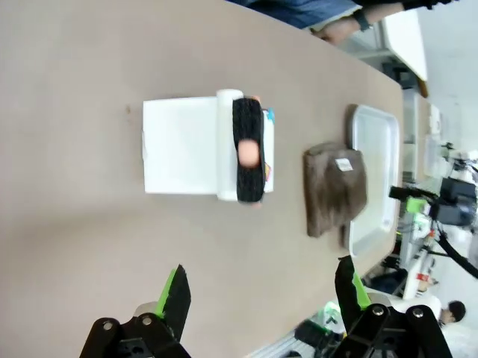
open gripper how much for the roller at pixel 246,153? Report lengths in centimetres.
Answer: 2.0 centimetres.
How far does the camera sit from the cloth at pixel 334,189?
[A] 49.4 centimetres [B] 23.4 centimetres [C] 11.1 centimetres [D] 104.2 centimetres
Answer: A
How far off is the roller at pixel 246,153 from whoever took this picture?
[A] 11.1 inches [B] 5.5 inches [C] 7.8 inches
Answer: C
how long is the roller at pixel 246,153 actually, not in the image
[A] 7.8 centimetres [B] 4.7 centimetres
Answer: A
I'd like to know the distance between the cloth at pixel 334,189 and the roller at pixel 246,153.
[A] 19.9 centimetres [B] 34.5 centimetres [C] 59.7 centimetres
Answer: B
